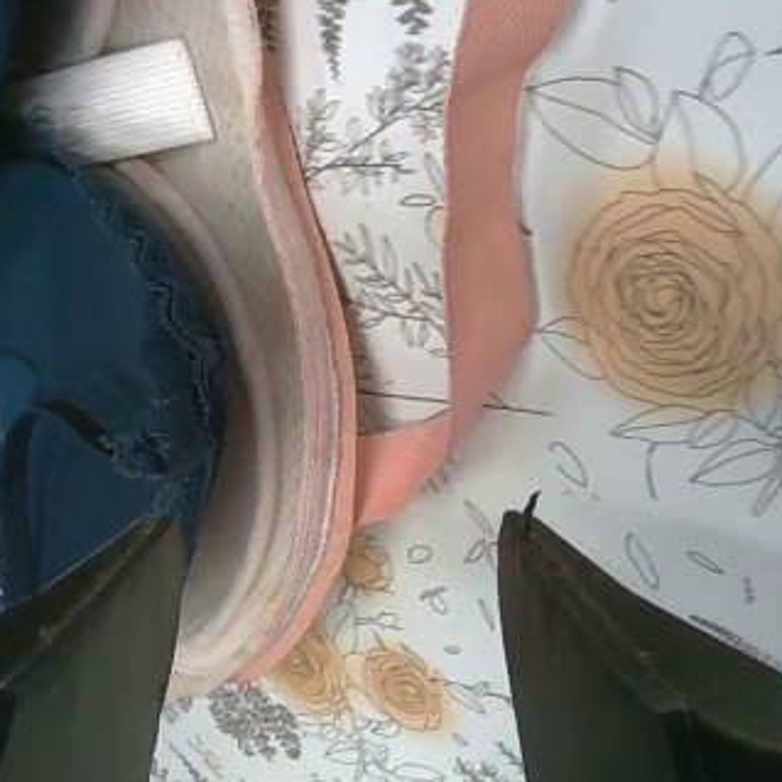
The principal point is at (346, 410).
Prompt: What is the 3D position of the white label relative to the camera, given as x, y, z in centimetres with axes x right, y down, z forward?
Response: -5.1, -7.0, 21.9

